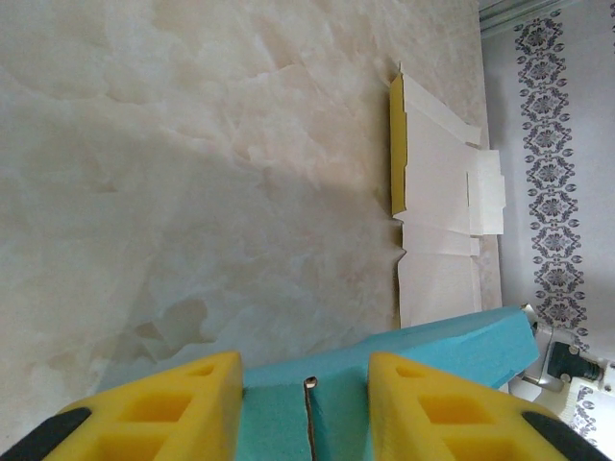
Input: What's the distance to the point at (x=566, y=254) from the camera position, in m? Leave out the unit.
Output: 0.62
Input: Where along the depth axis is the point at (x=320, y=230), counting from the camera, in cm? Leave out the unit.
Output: 29
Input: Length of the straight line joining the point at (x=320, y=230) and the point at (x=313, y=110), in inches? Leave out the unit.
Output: 4
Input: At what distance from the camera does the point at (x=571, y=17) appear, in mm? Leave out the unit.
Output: 620
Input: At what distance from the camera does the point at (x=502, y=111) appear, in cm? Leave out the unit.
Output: 69
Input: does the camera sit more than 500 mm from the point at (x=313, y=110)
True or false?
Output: false
